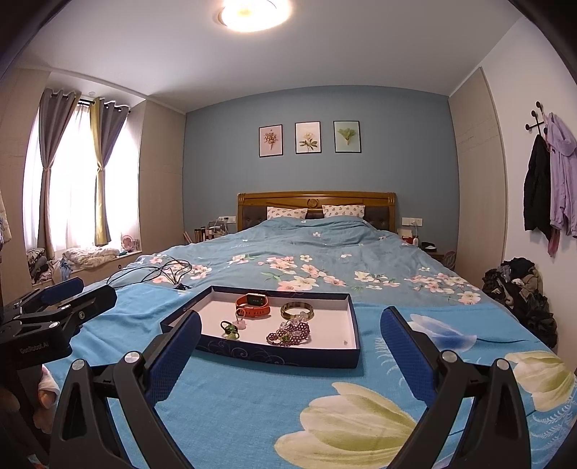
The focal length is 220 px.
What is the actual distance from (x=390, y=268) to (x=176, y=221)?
276.4 centimetres

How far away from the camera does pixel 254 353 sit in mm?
268

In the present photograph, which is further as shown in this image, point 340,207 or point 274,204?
point 274,204

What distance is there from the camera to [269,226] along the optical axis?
214.9cm

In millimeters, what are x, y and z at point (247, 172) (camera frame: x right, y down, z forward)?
(-523, -956, 2579)

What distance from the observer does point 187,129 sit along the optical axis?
266.4 cm

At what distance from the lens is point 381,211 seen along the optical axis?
2180 millimetres

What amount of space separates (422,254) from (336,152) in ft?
5.268

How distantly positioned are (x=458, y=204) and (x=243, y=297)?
8.861 ft

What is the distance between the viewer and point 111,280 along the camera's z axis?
0.805 meters

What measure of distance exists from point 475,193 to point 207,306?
99.24 inches

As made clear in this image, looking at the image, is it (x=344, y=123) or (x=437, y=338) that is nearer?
(x=437, y=338)

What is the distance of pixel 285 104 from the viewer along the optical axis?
2.297m

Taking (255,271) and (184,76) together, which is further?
(184,76)

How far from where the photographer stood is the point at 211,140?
2.613 metres

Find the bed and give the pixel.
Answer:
[324, 252]

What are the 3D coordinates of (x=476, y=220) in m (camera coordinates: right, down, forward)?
(1.925, -0.307, 1.671)

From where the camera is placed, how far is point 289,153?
2.413 m
